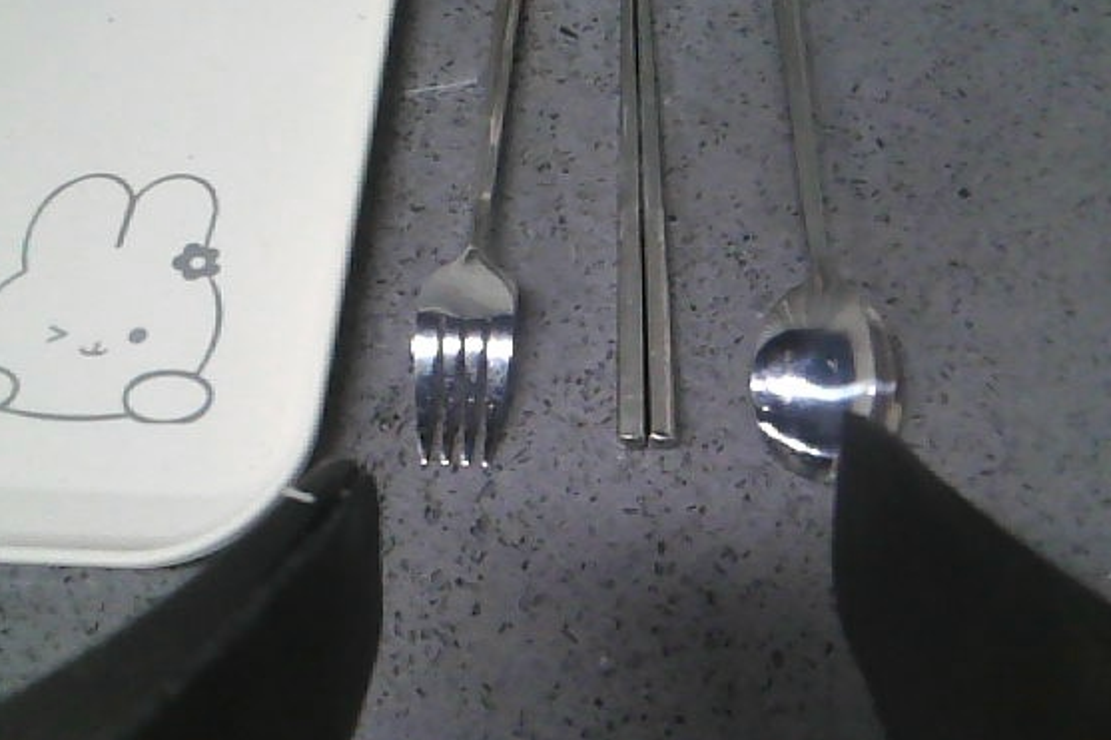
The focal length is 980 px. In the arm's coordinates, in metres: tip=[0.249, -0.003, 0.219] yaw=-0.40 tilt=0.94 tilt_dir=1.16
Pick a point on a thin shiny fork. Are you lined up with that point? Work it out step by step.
Thin shiny fork: pixel (465, 314)
Where the gripper would land, going straight down: (619, 691)
Error right in the picture ≈ -0.036 m
Error up in the picture ≈ 0.087 m
Picture right, in the arm's axes = (cos(yaw), sin(yaw)) = (cos(-0.40), sin(-0.40)) = (0.921, -0.389)
Picture up, in the arm's axes = (-sin(yaw), cos(yaw)) = (0.389, 0.921)
Move = error right × picture right + error up × picture up = -0.036 × (0.921, -0.389) + 0.087 × (0.389, 0.921) = (0.001, 0.094) m
Goal = tip + move = (0.249, -0.003) + (0.001, 0.094) = (0.250, 0.091) m
Distance to move = √(0.001² + 0.094²) = 0.094 m
Lined up (within 0.02 m)? 0.094 ≥ 0.02, so no
